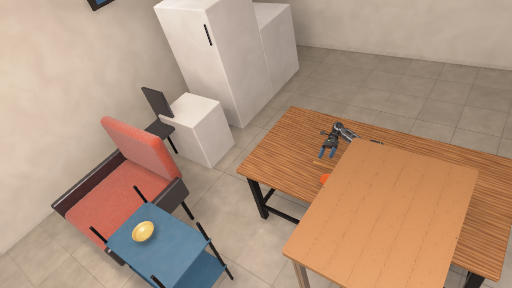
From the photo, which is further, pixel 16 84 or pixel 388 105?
pixel 388 105

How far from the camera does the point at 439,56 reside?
445.2cm

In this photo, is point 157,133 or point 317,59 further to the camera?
point 317,59

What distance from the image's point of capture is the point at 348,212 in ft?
4.662

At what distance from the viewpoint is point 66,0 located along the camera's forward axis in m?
3.523

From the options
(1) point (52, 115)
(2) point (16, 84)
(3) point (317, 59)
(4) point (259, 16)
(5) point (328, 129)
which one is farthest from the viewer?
(3) point (317, 59)

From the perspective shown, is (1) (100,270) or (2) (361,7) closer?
(1) (100,270)

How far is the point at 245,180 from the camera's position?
3.710 m

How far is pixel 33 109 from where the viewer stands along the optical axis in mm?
3556

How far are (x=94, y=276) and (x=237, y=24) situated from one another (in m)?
3.101

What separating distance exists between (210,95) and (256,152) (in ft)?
5.574

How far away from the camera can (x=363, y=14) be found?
468.0 cm

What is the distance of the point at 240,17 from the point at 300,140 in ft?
5.828

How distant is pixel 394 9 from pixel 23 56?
178.37 inches

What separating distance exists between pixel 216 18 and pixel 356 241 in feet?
9.411

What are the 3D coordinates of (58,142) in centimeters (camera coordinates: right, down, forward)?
(-237.7, -1.8, 386.5)

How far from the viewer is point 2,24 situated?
3.140m

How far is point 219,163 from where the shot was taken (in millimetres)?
4006

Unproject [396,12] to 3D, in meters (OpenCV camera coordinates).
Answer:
(1.922, -1.799, 4.394)

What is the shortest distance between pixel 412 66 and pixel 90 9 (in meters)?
4.255

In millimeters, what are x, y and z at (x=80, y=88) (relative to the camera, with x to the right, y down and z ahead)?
(-2130, -674, 3898)

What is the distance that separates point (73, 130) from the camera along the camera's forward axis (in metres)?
3.969

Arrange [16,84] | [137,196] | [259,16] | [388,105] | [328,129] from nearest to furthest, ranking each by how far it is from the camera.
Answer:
[328,129], [137,196], [16,84], [388,105], [259,16]
